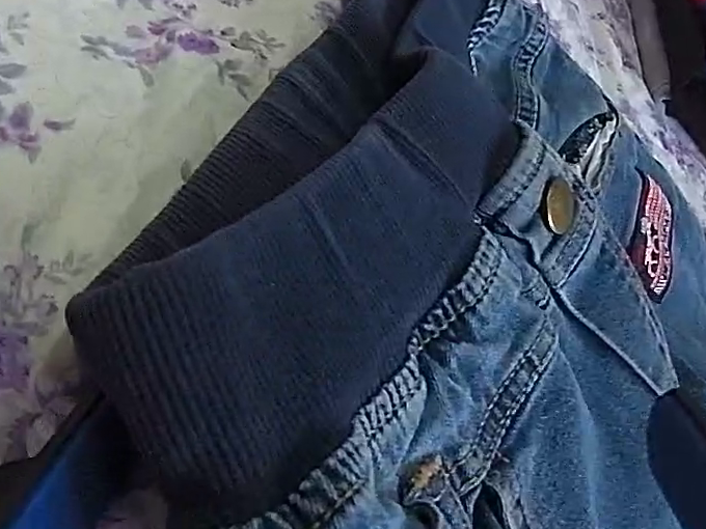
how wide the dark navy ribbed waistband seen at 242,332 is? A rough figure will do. About 6 centimetres.
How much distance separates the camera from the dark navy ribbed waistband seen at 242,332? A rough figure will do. About 10 centimetres.
